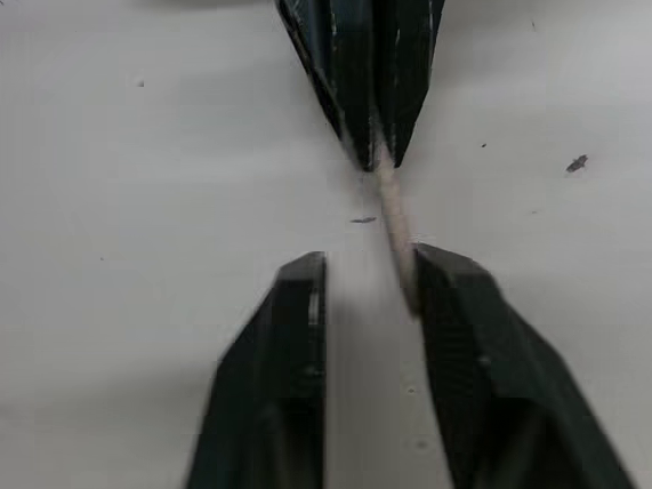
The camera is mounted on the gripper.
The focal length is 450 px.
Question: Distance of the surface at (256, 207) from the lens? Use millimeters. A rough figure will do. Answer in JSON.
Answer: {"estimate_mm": 117}

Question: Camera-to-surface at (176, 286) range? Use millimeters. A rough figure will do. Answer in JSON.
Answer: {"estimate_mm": 111}

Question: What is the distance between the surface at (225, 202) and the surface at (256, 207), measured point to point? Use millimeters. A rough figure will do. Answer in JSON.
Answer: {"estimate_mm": 8}

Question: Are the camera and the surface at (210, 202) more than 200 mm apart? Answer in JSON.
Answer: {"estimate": false}

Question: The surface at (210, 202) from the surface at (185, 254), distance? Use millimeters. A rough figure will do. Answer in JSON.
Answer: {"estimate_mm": 15}

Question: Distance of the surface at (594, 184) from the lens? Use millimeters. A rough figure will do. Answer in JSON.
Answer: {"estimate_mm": 122}

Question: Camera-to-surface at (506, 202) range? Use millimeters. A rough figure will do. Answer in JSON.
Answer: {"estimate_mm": 118}

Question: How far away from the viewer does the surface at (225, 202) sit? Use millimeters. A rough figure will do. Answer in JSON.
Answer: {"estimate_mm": 118}

